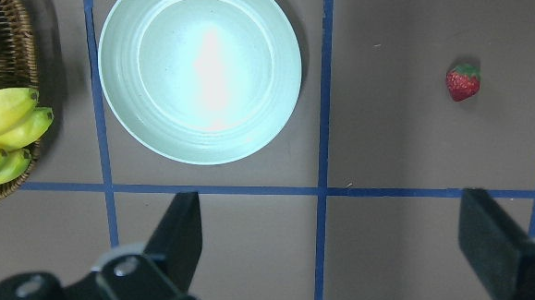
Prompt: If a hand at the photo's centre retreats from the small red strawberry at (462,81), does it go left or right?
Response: left

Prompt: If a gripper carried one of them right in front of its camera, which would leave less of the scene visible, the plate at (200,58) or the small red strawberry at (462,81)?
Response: the plate

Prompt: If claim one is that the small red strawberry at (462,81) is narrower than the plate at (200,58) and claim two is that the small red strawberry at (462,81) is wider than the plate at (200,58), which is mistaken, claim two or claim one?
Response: claim two

